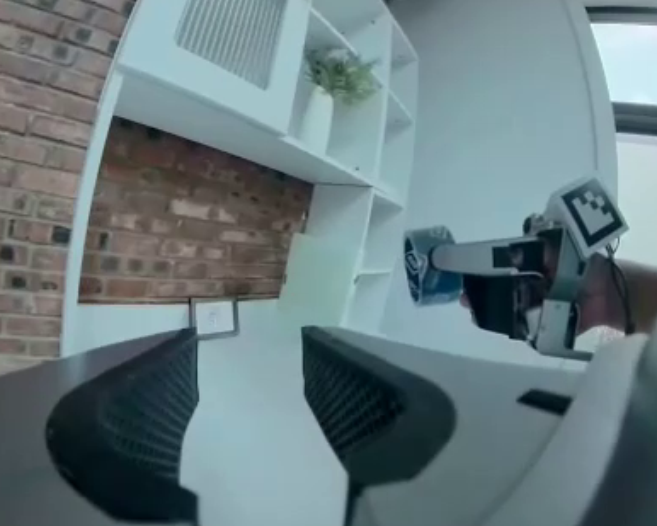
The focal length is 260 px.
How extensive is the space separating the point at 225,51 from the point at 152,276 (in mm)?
581

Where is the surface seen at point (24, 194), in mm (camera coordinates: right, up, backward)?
(-612, 102, -279)

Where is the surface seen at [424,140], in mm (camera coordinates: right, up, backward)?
(536, 609, -1279)

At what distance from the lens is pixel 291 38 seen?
364mm

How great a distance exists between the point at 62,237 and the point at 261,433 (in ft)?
2.272

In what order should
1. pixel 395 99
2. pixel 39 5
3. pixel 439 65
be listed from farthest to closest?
pixel 439 65
pixel 395 99
pixel 39 5

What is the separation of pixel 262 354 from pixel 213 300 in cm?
23.0

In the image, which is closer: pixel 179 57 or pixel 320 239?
pixel 179 57

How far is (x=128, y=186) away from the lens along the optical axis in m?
0.465

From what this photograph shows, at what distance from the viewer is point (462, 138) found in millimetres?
1181

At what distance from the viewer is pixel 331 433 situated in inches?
4.24

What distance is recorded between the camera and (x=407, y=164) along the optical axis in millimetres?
983

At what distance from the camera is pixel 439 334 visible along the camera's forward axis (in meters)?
1.293

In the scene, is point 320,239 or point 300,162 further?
point 320,239

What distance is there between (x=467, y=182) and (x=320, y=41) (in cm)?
97.7

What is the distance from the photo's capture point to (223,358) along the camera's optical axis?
66.1 cm

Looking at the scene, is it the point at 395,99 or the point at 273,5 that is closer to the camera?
the point at 273,5

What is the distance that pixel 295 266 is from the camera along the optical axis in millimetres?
859

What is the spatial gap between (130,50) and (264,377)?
0.817 metres

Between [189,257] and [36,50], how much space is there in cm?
66.7

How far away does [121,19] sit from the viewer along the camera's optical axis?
29.2 centimetres

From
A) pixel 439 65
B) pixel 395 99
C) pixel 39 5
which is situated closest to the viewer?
pixel 39 5

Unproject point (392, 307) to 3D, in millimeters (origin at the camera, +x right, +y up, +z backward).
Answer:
(335, -234, -1425)
